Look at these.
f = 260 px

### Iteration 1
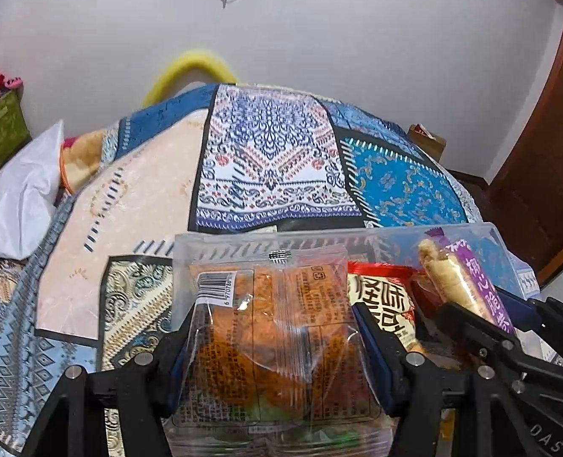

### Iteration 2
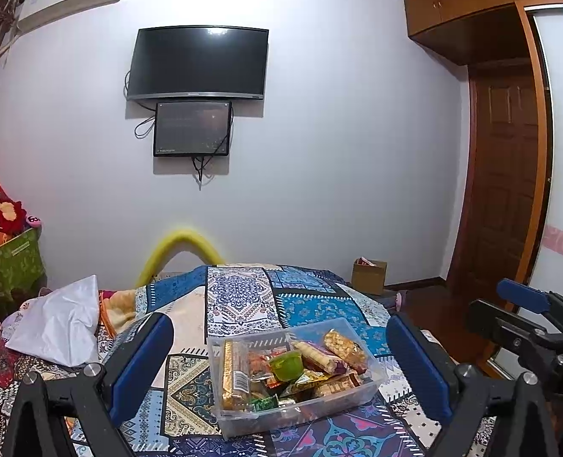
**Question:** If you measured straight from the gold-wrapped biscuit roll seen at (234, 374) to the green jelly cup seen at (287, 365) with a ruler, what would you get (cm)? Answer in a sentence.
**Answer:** They're about 8.7cm apart.

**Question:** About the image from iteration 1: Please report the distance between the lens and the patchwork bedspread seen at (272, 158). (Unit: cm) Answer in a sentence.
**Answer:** It's roughly 29.5cm from the lens.

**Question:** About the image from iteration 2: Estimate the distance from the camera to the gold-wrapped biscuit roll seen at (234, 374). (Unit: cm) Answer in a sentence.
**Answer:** Its depth is about 29.7cm.

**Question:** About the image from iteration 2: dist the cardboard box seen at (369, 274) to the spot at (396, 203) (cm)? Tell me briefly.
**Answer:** Roughly 61.4cm in a straight line.

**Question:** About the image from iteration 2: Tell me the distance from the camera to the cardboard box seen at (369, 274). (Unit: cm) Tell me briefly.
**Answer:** 143.8cm, roughly.

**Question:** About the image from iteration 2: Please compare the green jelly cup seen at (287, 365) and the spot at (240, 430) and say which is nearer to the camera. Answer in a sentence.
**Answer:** The spot at (240, 430) is the nearer one.

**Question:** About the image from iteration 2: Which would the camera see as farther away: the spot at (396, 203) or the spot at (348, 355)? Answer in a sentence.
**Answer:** The spot at (396, 203) is deeper.

